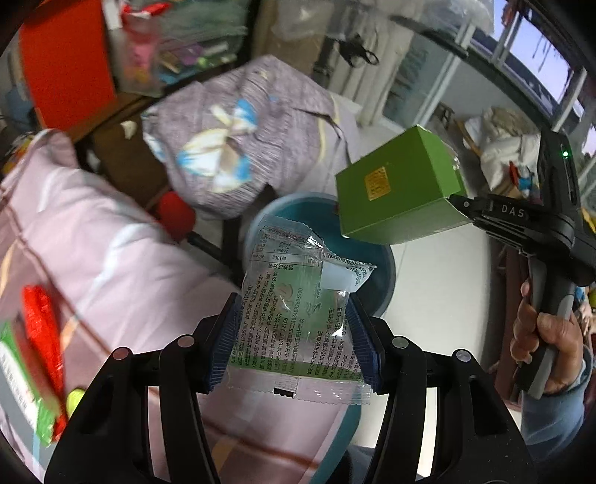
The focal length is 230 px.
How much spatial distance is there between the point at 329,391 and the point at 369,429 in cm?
73.1

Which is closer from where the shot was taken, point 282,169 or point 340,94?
point 282,169

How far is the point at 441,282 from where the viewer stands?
84.8 centimetres

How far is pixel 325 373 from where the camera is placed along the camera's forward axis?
0.092m

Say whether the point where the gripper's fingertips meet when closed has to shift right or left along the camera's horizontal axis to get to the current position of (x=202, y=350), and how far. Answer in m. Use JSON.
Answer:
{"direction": "left", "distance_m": 0.030}

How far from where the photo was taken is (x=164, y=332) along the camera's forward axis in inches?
6.74

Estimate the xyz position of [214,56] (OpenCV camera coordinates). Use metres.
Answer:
(-0.209, -0.503, 0.441)

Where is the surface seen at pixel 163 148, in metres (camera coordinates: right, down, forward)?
(-0.228, -0.167, 0.339)

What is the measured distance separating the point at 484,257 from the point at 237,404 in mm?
1437

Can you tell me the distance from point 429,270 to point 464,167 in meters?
1.274

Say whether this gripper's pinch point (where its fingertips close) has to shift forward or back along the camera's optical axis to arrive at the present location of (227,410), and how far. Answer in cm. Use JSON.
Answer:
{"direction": "forward", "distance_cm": 2.3}

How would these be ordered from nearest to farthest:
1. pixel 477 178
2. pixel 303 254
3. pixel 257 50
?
1. pixel 303 254
2. pixel 257 50
3. pixel 477 178

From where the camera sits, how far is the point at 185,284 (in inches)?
7.77

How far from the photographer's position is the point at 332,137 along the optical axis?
440mm

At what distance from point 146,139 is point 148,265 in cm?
33.4

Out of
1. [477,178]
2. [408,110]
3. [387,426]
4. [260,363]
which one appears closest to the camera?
[387,426]

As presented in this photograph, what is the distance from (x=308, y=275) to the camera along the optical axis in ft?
0.373

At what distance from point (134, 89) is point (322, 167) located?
1.597 feet

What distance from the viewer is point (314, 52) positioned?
2.279 ft

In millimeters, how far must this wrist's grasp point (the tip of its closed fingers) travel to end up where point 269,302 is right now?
26

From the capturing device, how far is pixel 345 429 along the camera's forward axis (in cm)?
15.8

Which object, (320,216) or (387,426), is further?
(320,216)

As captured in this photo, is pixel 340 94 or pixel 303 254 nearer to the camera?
pixel 303 254

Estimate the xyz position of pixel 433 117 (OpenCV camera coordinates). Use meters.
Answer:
(1.576, -1.381, 1.895)

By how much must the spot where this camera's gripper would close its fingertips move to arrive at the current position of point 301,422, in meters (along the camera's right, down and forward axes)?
(0.010, 0.125, 0.026)

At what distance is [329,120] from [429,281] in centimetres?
77.7

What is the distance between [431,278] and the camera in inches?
33.51
